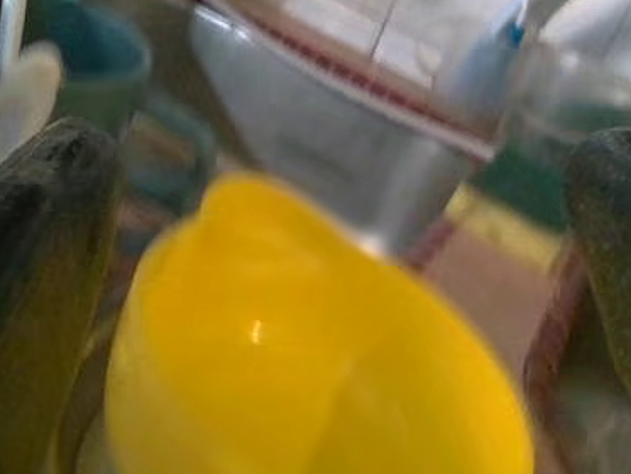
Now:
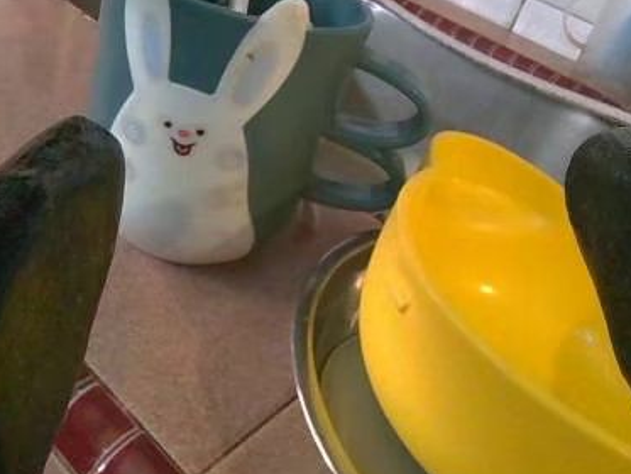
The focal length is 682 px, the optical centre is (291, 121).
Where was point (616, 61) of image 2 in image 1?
[463, 89]
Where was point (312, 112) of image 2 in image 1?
hidden
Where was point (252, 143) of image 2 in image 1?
hidden
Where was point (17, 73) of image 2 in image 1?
out of view
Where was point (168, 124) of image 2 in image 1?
out of view
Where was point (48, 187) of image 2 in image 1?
on the gripper
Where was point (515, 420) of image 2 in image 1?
out of view
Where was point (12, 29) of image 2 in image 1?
out of view
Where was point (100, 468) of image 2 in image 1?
out of view
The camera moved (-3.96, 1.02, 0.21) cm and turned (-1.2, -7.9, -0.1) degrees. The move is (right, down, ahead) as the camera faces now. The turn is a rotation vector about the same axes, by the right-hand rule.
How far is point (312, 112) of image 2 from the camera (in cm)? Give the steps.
Same point in image 1: hidden, so can't triangulate
Estimated depth ≈ 19.8 cm
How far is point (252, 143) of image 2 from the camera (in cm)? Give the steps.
Same point in image 1: hidden, so can't triangulate
Estimated depth ≈ 19.3 cm
